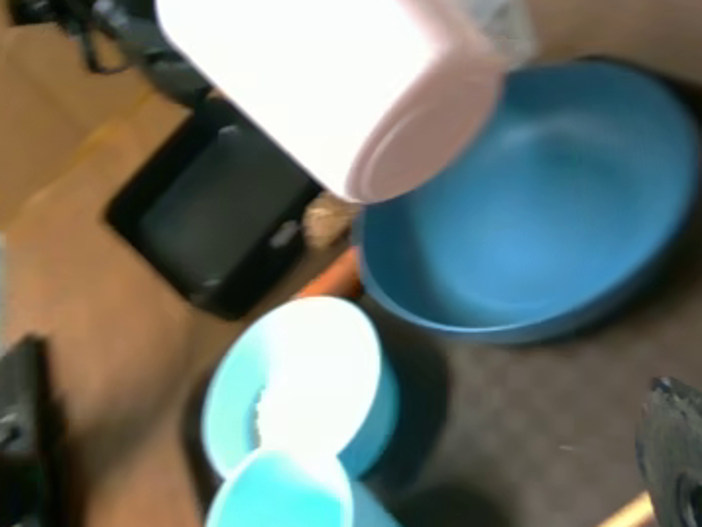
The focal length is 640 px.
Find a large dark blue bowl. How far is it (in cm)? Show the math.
Location: (506, 252)
Opposite edges: (420, 324), (667, 93)
Size in the image = sqrt((667 - 420)**2 + (324 - 93)**2) = 338 px
True size ~ 19.3 cm
Depth = focal length * true size / size in the image = 640 * 19.3 / 338 = 36.5 cm
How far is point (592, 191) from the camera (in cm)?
39.4
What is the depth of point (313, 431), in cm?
39.2
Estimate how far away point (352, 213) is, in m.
0.488
